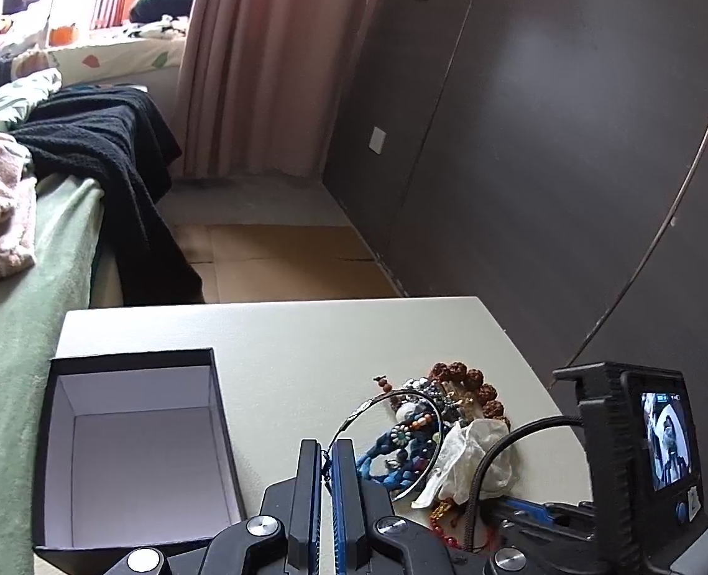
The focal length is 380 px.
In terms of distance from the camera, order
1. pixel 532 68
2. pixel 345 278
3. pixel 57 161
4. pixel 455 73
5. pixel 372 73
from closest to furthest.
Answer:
pixel 57 161 < pixel 532 68 < pixel 455 73 < pixel 345 278 < pixel 372 73

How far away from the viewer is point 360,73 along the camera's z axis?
1.42 m

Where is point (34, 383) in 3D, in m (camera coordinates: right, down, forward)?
(-0.246, 0.063, 0.212)

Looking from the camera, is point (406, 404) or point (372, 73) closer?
point (406, 404)

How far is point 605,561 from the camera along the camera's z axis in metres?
0.10

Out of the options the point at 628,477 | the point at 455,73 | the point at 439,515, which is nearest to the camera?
the point at 628,477

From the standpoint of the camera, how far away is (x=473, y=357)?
35.7cm

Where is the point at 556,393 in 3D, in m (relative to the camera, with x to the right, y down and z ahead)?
(0.417, 0.198, 0.683)

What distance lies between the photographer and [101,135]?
597 mm

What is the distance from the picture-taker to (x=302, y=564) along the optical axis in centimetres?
5.9

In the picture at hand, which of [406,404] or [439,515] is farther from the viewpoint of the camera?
[406,404]

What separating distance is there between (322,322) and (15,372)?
0.27 meters

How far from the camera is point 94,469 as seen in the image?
17.3 centimetres

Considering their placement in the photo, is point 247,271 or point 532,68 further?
point 247,271

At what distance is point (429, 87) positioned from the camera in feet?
3.43

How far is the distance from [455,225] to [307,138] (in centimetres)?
87.3

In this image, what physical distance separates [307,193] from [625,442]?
164.5 centimetres

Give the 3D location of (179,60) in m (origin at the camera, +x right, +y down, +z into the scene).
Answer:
(-0.653, -0.942, 1.223)

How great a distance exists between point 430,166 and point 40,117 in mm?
1107

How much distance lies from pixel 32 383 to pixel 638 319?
80.8 centimetres

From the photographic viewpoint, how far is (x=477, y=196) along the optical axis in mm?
904

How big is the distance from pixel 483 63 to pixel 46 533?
44.19 inches

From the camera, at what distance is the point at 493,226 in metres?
0.86
